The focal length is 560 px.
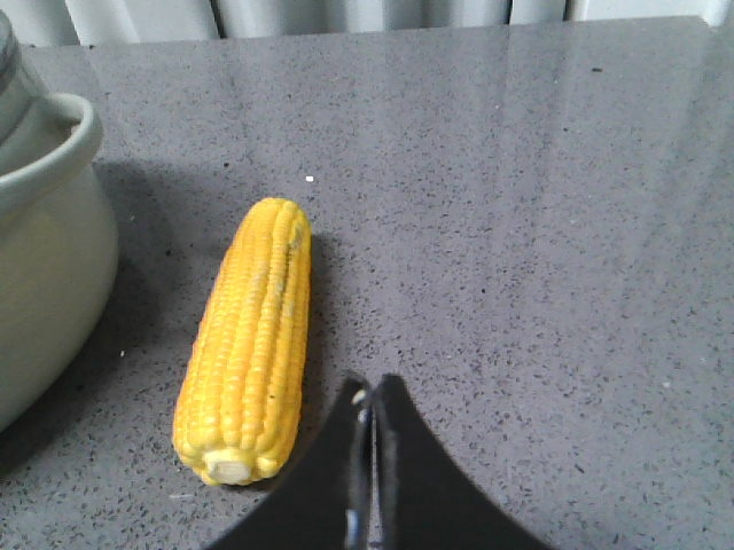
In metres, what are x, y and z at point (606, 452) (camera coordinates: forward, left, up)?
(0.239, -0.099, -0.080)

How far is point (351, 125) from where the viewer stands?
0.445 meters

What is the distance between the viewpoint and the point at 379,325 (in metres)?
0.296

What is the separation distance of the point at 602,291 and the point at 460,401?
0.106 meters

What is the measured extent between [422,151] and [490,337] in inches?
6.89

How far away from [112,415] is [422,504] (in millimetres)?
238

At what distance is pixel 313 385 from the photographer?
0.896 feet

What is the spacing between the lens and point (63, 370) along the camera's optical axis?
0.879 feet

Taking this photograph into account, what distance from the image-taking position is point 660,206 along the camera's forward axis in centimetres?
35.1

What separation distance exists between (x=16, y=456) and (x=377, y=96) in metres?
0.359

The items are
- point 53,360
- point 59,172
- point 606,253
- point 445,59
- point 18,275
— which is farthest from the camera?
point 445,59

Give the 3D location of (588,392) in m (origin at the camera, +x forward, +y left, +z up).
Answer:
(0.261, -0.100, -0.060)

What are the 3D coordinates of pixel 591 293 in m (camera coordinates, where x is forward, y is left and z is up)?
(0.303, -0.118, -0.017)

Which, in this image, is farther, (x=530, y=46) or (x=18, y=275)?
(x=530, y=46)

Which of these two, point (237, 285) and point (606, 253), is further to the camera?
point (606, 253)

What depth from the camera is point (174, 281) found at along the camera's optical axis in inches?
13.05

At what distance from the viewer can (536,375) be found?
268 mm

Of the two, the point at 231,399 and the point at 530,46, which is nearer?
the point at 231,399

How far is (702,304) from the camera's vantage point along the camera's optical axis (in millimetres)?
293

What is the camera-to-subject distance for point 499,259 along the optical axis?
326 mm

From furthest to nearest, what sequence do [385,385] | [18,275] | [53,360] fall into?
[53,360] → [18,275] → [385,385]

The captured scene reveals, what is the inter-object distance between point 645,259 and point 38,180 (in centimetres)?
29.8

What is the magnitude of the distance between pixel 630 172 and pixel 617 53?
185 millimetres
